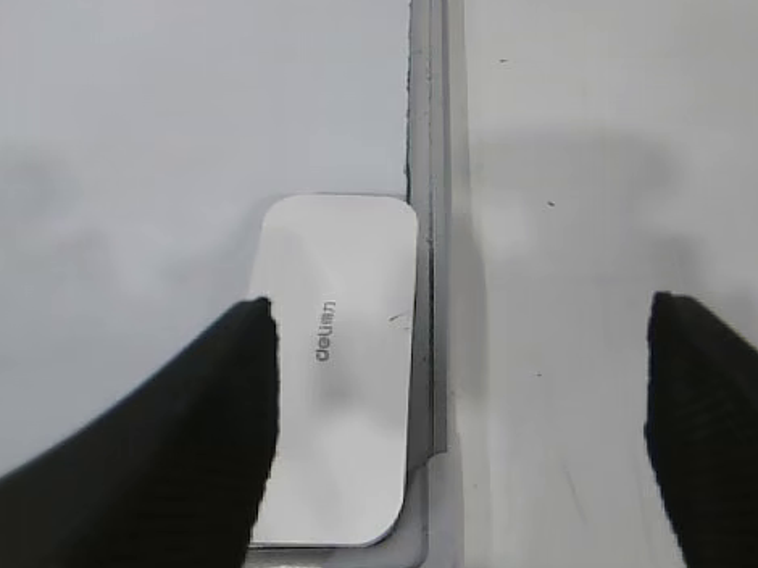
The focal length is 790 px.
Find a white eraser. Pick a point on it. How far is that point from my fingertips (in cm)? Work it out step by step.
Where the fingertips would meet: at (460, 349), depth: about 12.1 cm
White eraser: at (345, 359), depth: about 28.5 cm
Ahead = object depth - fingertip depth = 28.5 - 12.1 = 16.4 cm
Right of the fingertips: about -4.3 cm
Down from the fingertips: about 3.8 cm
Distance = sqrt(ahead^2 + right^2 + down^2) = sqrt(16.4^2 + (-4.3)^2 + 3.8^2) = 17.4 cm
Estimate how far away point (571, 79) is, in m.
0.43
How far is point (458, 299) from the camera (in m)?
0.34
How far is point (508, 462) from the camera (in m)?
0.31
